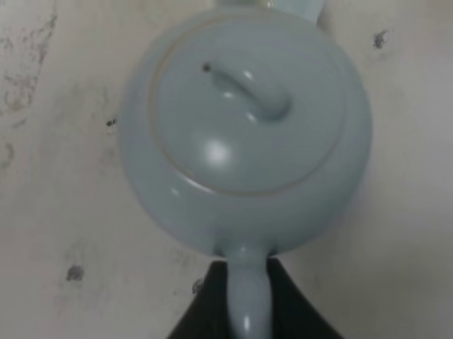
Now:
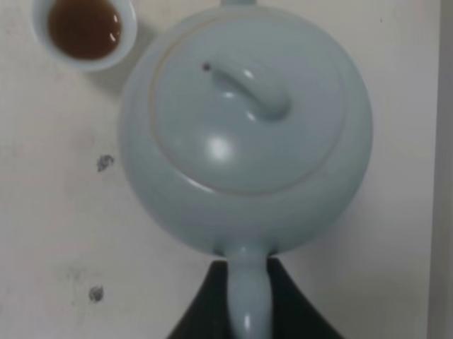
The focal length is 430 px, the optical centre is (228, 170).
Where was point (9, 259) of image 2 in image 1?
[121, 232]
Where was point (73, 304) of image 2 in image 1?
on the gripper
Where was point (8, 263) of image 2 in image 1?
[119, 235]
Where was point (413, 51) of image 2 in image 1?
out of view
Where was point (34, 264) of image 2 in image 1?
[145, 242]
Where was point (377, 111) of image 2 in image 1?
out of view
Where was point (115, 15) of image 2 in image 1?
out of view
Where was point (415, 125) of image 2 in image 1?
out of view
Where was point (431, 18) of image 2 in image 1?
out of view
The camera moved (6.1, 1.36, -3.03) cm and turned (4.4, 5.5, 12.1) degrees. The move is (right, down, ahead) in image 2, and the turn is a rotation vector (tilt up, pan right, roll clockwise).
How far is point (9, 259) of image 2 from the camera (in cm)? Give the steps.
Same point in image 1: (121, 232)
Lens distortion: small
With the camera's turn undone = (121, 232) rotated by (-4.4, -5.5, -12.1) degrees = (94, 295)
Disparity in x = 94 - 9 = 85 px
Pixels from centre = 94 - 228 = -134 px
Depth = (focal length * move right - pixels from centre * move ahead) / disparity = (430 * 6.1 - (-134) * (-3.03)) / 85 = (2623 - 406.02) / 85 = 2216.98 / 85 = 26.1 cm
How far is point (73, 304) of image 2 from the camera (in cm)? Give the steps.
Same point in image 1: it moves with the camera, so can't triangulate
Estimated depth ≈ 9.3 cm
